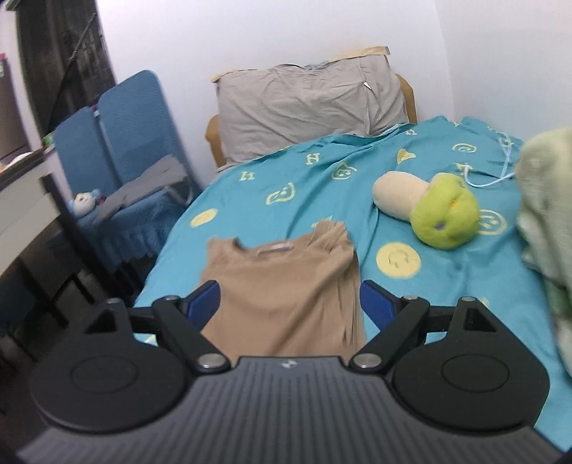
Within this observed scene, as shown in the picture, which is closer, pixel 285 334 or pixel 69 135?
pixel 285 334

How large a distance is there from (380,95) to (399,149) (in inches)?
10.48

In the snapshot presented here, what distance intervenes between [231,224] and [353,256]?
1.014 feet

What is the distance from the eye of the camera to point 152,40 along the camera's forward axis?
0.89 metres

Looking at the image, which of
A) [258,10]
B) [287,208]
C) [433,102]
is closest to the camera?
[287,208]

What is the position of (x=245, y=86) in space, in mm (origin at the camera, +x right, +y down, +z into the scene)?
(-161, -488, 852)

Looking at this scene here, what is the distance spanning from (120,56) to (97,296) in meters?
1.27

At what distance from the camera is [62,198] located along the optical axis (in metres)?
0.56

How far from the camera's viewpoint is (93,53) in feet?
3.04

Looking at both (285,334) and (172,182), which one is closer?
(285,334)

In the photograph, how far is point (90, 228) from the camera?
856 millimetres

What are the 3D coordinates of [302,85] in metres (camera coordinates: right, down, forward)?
(0.041, -0.481, 0.844)

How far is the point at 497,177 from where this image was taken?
17.92 inches

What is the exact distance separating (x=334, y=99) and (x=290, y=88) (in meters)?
0.16

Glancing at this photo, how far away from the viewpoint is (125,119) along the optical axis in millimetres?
1031

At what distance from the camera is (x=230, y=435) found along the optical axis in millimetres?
35

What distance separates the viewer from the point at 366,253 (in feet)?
1.24

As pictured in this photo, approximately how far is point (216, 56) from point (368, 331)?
44.96 inches

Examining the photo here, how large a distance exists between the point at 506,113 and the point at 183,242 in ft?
3.62

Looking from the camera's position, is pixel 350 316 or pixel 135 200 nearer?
pixel 350 316

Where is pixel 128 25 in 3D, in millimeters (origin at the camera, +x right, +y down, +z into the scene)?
(-780, -952, 829)

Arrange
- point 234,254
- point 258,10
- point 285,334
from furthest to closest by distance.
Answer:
point 258,10, point 234,254, point 285,334

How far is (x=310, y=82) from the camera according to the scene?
85.0 centimetres
